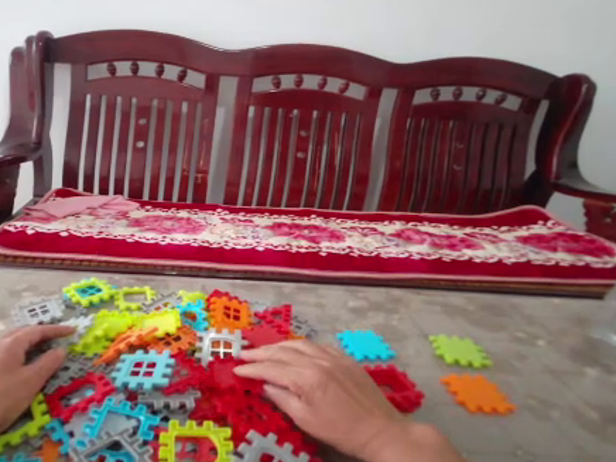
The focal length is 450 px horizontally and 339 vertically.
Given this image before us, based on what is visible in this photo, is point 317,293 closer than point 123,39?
Yes

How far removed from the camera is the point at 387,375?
20.08 inches

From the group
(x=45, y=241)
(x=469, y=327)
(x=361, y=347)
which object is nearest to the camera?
(x=361, y=347)

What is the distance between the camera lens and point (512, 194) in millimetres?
1685

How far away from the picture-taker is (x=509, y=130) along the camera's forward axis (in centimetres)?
158.6

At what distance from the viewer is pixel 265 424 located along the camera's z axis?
1.291 ft

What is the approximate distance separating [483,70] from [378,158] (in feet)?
1.517

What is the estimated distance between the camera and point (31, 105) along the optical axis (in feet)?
3.504

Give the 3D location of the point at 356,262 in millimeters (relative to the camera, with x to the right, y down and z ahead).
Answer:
(93, 86, 1036)

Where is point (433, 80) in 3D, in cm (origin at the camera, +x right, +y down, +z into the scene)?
(37.2, -61.8, 143.5)

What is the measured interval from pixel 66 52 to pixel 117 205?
23.59 inches

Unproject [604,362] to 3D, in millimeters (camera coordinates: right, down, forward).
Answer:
(326, 195, 636)

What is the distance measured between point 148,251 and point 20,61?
0.814 metres

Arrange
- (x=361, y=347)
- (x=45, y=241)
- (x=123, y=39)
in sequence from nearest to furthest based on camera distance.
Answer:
1. (x=361, y=347)
2. (x=45, y=241)
3. (x=123, y=39)

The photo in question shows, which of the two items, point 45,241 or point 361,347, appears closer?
point 361,347

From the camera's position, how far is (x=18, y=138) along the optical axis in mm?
1098

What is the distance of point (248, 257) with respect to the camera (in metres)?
0.956

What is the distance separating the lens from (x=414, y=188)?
155.7cm

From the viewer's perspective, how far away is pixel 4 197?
99.1cm

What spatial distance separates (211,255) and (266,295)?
34.2cm

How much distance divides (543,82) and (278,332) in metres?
1.484

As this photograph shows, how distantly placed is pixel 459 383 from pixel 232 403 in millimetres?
249
